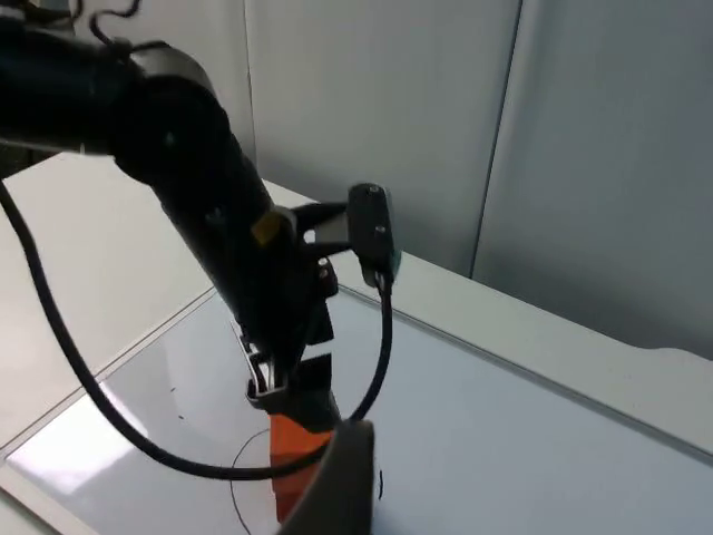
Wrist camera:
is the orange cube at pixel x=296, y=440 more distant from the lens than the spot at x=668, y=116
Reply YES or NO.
NO
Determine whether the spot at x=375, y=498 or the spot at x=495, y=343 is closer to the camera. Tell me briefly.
The spot at x=375, y=498, I think.
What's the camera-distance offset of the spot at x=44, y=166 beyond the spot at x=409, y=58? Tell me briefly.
Depth difference is 20.8 cm.
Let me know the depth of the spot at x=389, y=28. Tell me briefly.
Close to 79.3 cm.
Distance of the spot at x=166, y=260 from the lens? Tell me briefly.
The camera is 84.6 cm from the spot at x=166, y=260.
